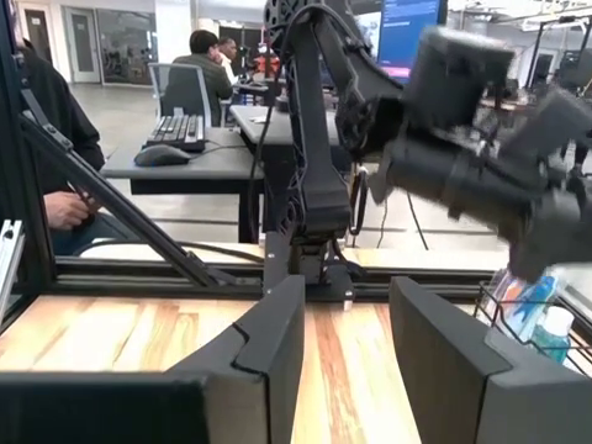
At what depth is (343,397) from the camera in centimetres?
40.5

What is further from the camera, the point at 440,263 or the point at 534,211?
the point at 440,263

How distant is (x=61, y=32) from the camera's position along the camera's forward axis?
14.383 ft

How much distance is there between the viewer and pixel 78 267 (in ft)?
1.90

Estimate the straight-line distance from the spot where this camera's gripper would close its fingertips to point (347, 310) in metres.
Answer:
0.46

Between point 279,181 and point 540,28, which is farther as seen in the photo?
point 540,28

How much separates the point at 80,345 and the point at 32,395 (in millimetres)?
490

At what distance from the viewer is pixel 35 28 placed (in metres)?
4.33

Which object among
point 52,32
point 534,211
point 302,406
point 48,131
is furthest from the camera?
point 52,32

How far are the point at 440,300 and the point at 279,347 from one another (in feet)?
0.13

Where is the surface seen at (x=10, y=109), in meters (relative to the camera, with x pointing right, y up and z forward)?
(-0.314, 0.124, 0.448)

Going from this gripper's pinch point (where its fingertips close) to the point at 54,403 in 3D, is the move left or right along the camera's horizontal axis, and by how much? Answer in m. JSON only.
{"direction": "left", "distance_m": 0.035}

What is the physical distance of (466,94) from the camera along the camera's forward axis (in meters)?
0.29

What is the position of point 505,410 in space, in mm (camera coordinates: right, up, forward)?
(28, -25, 52)

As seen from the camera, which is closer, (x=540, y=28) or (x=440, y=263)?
(x=440, y=263)

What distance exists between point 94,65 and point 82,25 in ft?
1.36

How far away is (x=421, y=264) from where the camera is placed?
678 mm

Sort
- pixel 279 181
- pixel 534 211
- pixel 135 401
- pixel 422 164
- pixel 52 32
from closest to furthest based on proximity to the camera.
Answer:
pixel 135 401, pixel 534 211, pixel 422 164, pixel 279 181, pixel 52 32

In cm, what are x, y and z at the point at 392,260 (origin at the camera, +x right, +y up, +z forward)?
(16.9, -6.8, 69.1)

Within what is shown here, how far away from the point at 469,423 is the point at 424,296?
3.0 cm

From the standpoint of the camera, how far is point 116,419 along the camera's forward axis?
0.04m

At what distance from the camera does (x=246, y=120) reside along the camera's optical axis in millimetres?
1140

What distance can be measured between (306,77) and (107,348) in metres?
0.40

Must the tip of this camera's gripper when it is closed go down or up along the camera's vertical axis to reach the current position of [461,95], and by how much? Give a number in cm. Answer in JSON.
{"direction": "up", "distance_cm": 11.2}

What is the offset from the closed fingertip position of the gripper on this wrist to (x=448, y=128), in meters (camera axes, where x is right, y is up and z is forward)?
(0.104, 0.091, 0.197)

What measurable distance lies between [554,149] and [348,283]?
0.34 metres

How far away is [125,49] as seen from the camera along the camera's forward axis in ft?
14.73
